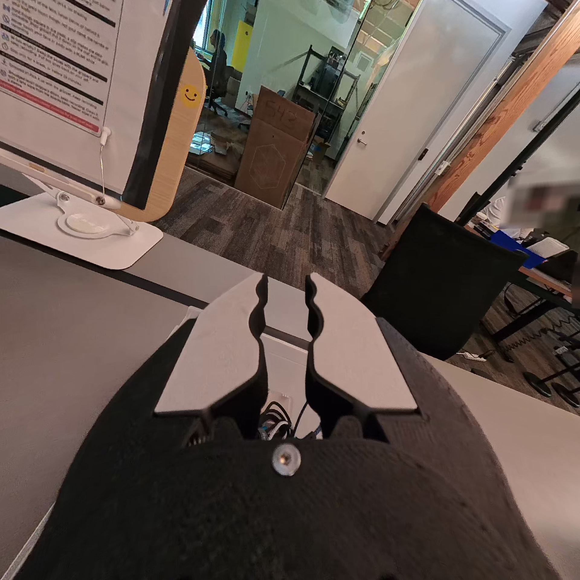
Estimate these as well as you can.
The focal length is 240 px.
Does point column 63, row 454 sit beyond the 50 cm mark from the camera? Reply YES or NO.
NO
Does point column 443, row 342 sit beyond the 70 cm mark from the camera? Reply YES or NO.
YES
Does point column 354, row 101 sit beyond the 800 cm mark from the camera? Reply YES or NO.
NO
Does point column 220, row 226 sit beyond the 150 cm mark from the camera? Reply YES or NO.
YES
